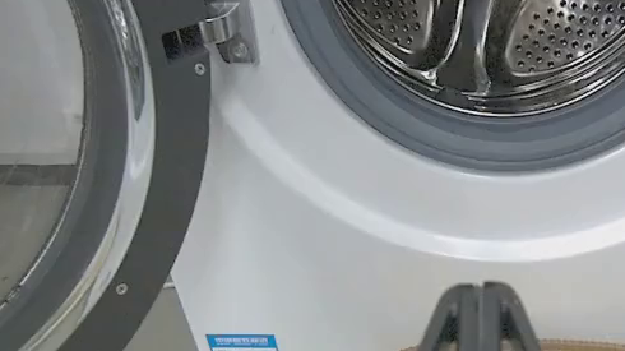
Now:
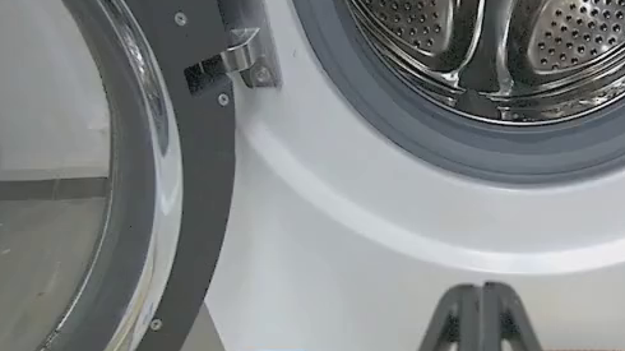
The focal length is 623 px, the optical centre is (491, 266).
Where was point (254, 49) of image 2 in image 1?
[232, 23]
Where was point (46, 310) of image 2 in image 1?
[10, 265]
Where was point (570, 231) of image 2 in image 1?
[540, 220]
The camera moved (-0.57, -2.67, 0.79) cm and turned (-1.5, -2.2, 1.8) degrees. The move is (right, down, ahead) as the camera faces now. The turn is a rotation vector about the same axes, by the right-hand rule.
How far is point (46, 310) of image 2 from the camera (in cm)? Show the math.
Same point in image 1: (10, 265)
Lens distortion: too large to triangulate
Depth: about 34.8 cm
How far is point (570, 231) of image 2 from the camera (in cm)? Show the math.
Same point in image 1: (540, 220)
Lens distortion: small
With the camera's turn undone = (540, 220) rotated by (1.5, 2.2, -1.8) degrees = (563, 201)
Shift in y = 201 - 231 = -30 px
Pixels from centre = 201 - 266 = -65 px
Depth = (focal length * move down - pixels from centre * move ahead) / shift = (623 * (-2.67) - (-65) * 0.79) / (-30) = (-1663.41 - (-51.35)) / (-30) = -1612.06 / (-30) = 53.7 cm
